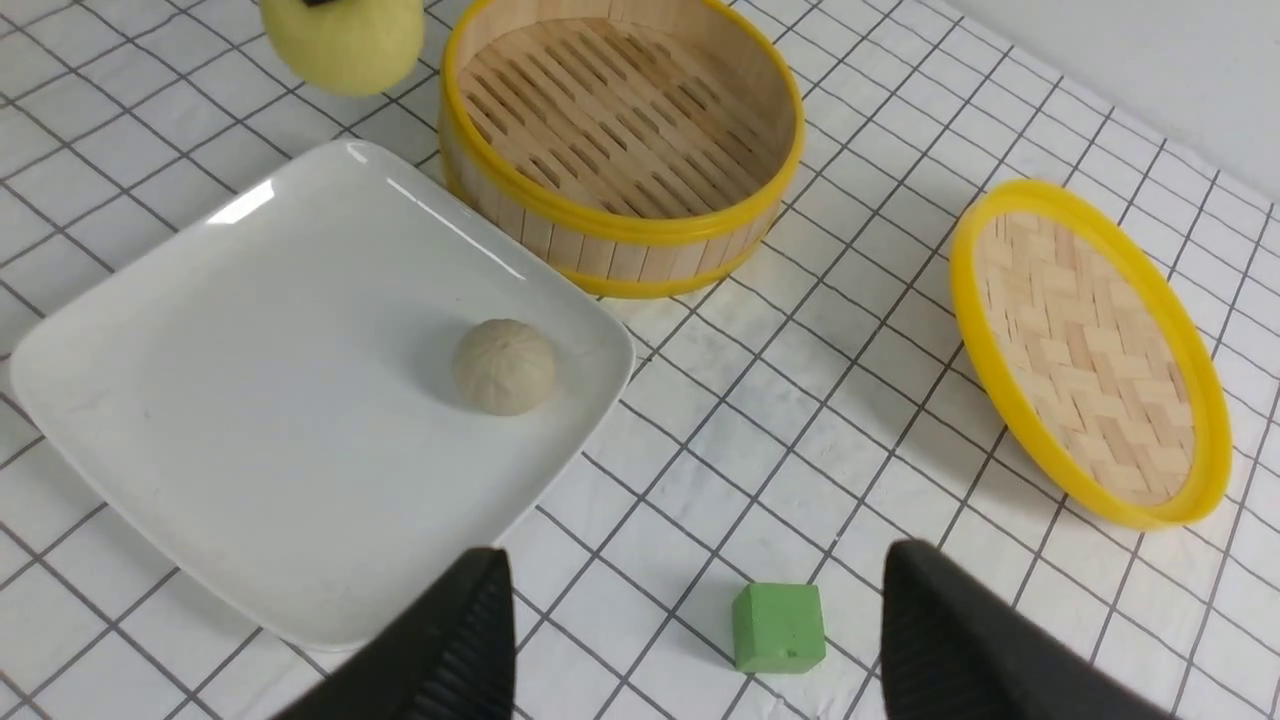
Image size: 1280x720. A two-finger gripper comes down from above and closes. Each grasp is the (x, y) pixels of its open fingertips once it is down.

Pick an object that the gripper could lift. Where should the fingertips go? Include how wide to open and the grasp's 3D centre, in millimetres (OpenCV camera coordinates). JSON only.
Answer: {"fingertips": [[749, 573], [787, 706]], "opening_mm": 65, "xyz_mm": [53, 127, 442]}

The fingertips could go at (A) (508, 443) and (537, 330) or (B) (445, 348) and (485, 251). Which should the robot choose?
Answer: A

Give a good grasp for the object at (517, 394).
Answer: [[432, 372], [572, 386]]

